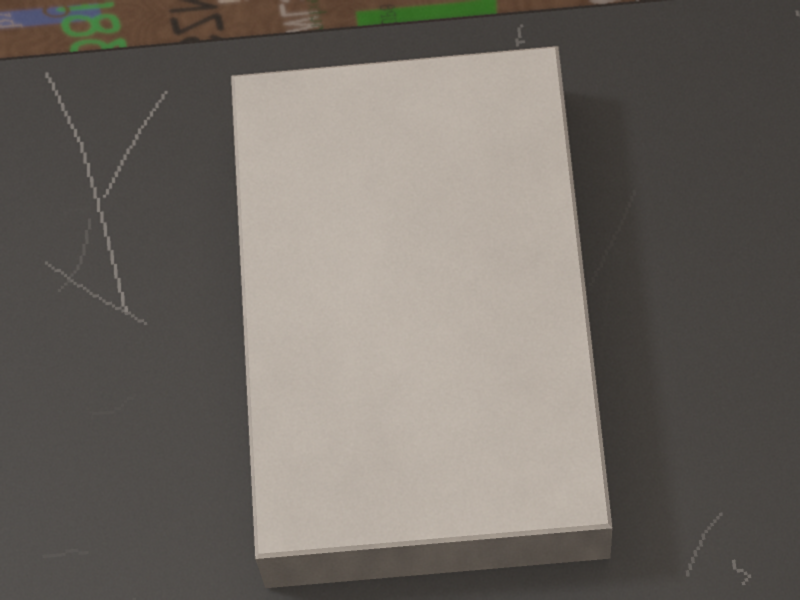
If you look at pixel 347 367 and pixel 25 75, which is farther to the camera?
pixel 25 75

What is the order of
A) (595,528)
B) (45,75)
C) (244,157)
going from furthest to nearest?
(45,75)
(244,157)
(595,528)

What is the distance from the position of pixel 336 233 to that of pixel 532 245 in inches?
1.67

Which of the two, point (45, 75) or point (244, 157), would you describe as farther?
point (45, 75)

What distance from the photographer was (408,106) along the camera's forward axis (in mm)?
556

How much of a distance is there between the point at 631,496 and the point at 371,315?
0.068 m

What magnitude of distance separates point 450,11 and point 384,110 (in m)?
0.511

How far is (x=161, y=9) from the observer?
1.042 metres

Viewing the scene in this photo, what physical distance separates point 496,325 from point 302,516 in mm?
58

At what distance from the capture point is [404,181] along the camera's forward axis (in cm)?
54.8

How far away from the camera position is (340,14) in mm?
1056

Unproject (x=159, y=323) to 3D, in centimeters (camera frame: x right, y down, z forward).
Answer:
(-5.4, 0.5, 56.1)

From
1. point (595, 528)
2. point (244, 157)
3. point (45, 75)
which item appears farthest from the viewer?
point (45, 75)

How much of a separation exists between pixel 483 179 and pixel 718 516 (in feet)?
0.291

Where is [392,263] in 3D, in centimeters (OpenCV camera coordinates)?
(-0.2, -0.8, 54.0)

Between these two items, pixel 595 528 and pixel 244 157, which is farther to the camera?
pixel 244 157

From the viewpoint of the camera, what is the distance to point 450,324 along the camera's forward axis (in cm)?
53.3

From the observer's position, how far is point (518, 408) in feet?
1.721

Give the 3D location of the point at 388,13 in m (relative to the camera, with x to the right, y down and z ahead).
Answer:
(-0.005, -0.121, 1.058)

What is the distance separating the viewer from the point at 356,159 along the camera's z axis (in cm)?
55.1

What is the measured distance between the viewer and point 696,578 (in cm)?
53.0

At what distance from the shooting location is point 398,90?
0.557 meters
